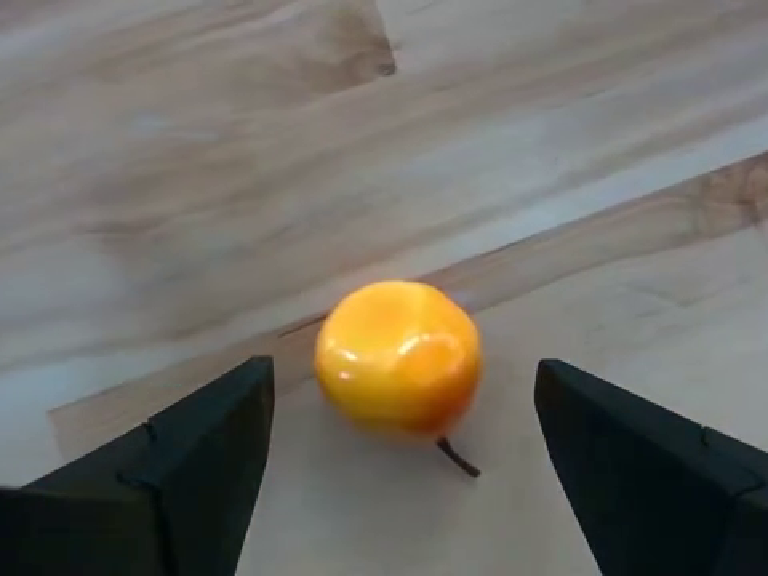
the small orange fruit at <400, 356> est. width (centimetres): 3.2
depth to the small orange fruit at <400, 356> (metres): 0.092
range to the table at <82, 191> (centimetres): 11.1
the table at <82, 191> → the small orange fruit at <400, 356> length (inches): 3.0
